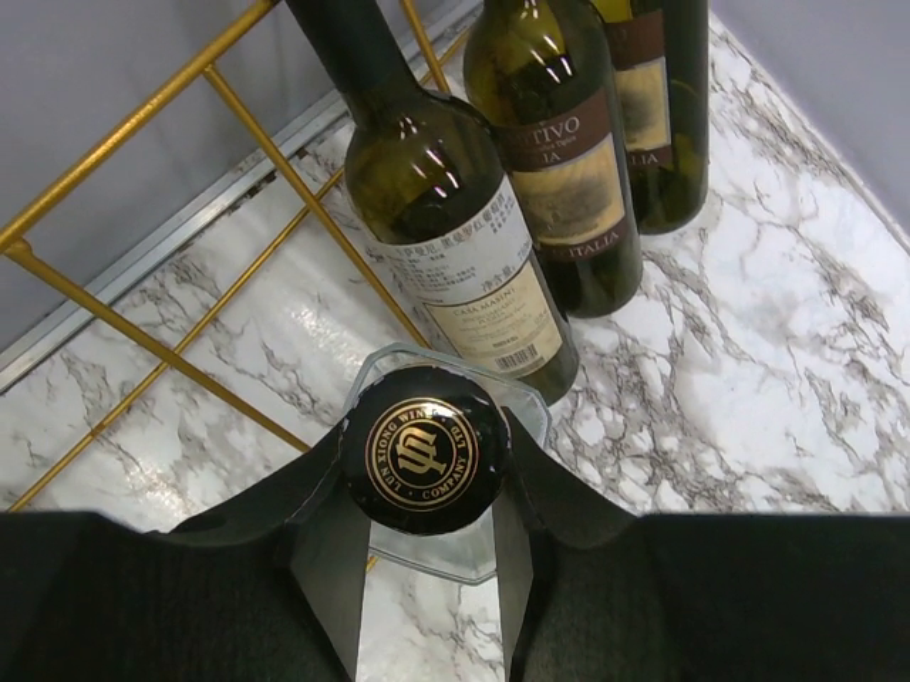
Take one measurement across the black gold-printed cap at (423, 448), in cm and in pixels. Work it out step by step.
Actual size ≈ 3.2 cm
Edge pixels: (404, 530), (442, 369)
Size in pixels = sqrt((442 - 404)^2 + (530 - 369)^2) = 165 px
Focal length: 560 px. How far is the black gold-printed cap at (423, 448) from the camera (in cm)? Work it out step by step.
Distance from the camera = focal length * actual size / size in pixels = 560 * 3.2 / 165 = 10.9 cm
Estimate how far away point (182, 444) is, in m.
0.363
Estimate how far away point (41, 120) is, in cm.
24.6
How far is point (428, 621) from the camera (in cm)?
38.6
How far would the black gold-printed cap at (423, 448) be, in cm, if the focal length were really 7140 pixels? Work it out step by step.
Distance from the camera = focal length * actual size / size in pixels = 7140 * 3.2 / 165 = 138.5 cm
